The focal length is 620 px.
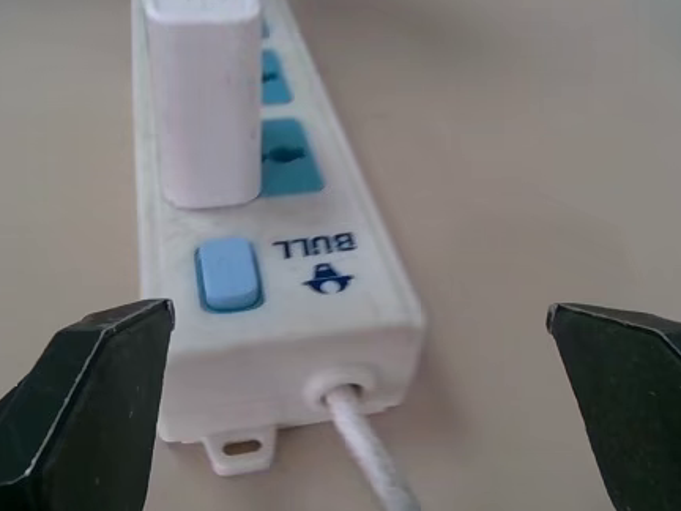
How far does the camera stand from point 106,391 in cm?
7.0

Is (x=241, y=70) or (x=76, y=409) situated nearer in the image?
(x=76, y=409)

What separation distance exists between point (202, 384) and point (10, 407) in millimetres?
72

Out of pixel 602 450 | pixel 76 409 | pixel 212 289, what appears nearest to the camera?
pixel 76 409

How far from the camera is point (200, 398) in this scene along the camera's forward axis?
137mm

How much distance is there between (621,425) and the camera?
8.5 cm

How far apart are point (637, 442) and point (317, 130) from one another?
13.5 cm

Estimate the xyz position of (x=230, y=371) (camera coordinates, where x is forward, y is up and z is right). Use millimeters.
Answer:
(134, -25, -24)

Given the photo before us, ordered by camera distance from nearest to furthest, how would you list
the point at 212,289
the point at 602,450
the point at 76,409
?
1. the point at 76,409
2. the point at 602,450
3. the point at 212,289

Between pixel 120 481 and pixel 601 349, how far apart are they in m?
0.068

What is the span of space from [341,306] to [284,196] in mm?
41

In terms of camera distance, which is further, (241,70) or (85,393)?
(241,70)

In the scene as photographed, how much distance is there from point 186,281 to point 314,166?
56mm

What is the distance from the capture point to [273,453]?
15.8 cm

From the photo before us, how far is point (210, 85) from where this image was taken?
13.8cm

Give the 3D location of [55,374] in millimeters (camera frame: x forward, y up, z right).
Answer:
(67, -13, -31)

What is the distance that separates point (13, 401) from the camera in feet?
0.209

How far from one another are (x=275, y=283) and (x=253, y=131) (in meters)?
0.037

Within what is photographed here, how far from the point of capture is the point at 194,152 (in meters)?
0.147

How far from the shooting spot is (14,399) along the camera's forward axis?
0.064 metres

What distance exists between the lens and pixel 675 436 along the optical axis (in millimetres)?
74

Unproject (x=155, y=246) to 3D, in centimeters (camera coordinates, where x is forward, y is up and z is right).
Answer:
(14.8, 0.2, -4.5)

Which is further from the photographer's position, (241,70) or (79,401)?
(241,70)
